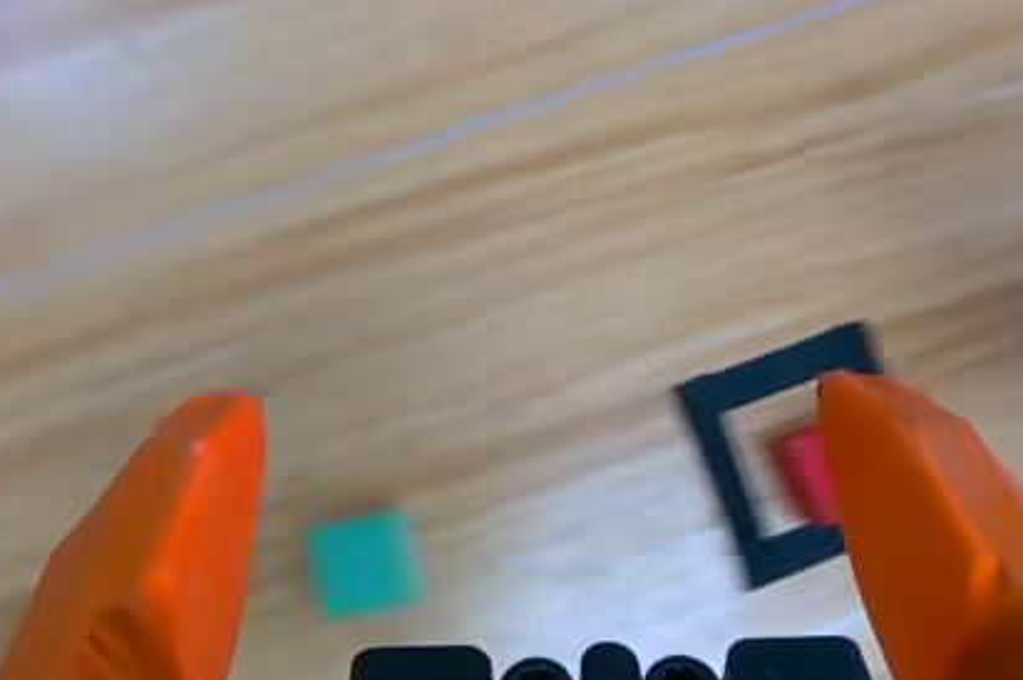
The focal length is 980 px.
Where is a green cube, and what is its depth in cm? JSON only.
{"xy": [366, 562], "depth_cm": 41.9}
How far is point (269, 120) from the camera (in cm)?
48.3
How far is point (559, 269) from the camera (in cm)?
47.7
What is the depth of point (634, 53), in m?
0.490
